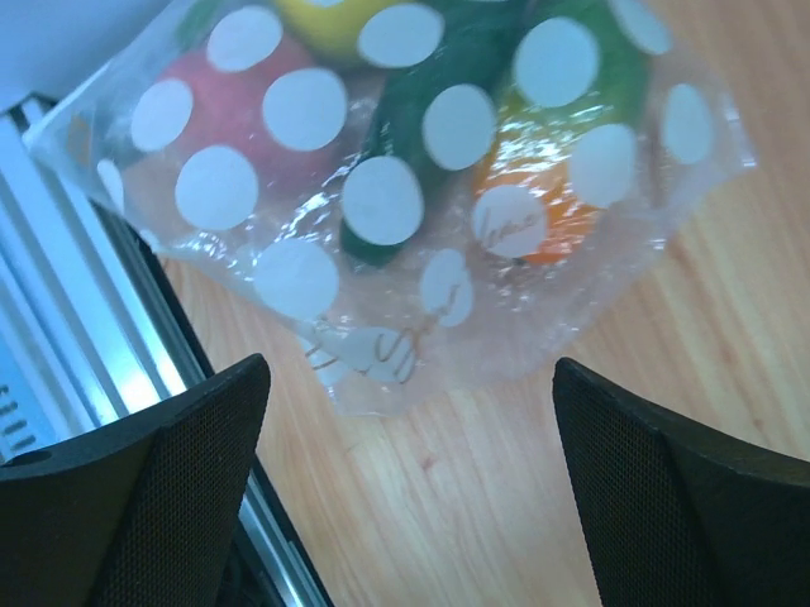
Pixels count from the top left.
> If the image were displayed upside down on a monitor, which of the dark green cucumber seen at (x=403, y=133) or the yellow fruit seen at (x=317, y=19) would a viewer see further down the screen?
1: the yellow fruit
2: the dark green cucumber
1
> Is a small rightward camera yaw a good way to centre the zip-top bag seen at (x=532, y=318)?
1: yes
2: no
1
